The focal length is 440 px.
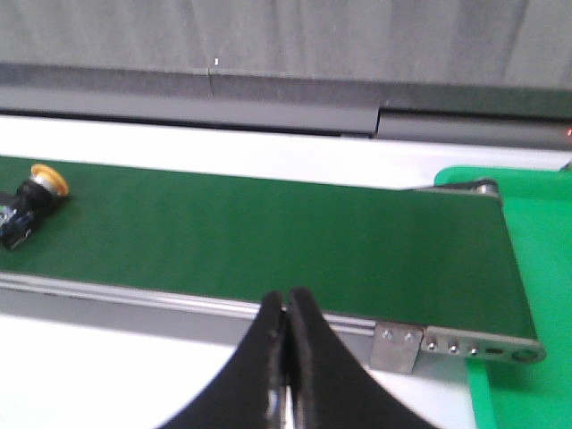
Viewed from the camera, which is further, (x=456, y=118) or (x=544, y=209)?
(x=456, y=118)

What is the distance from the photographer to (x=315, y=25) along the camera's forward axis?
2.193ft

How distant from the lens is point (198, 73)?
0.56 m

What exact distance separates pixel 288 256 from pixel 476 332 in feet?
0.49

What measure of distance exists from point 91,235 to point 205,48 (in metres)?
0.33

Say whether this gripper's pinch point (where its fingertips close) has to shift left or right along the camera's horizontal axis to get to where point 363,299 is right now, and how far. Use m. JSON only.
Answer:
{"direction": "right", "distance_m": 0.058}

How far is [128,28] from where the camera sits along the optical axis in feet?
2.19

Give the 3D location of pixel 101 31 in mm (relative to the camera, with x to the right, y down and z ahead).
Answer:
(-270, -256, 659)

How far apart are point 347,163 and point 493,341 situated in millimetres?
306

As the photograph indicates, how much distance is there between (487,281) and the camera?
342 mm

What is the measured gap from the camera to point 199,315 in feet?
1.35

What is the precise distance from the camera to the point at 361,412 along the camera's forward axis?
0.207 feet

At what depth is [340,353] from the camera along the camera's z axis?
81 mm

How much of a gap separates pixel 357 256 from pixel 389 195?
8.3 centimetres

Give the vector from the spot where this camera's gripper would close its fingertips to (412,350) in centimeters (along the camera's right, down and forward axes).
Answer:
(9.4, 7.9, 21.7)

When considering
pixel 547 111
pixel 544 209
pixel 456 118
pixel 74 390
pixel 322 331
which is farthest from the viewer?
pixel 456 118

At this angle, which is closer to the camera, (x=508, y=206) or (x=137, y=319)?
(x=137, y=319)

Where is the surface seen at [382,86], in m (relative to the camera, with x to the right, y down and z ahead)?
(0.121, -0.143, 0.535)

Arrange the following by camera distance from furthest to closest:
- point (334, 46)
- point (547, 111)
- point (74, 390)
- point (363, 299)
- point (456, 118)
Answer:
point (334, 46)
point (456, 118)
point (547, 111)
point (74, 390)
point (363, 299)

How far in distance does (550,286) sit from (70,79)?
0.62 m

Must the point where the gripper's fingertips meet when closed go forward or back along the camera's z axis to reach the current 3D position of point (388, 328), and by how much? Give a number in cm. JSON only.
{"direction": "forward", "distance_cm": 20.5}

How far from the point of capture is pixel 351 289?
34.0 cm

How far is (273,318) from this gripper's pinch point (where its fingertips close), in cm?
2.4

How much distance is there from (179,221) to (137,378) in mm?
136

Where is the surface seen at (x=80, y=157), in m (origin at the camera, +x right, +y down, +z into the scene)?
(-0.265, -0.061, 0.582)

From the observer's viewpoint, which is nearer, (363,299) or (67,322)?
(363,299)

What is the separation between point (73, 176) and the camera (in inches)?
17.73
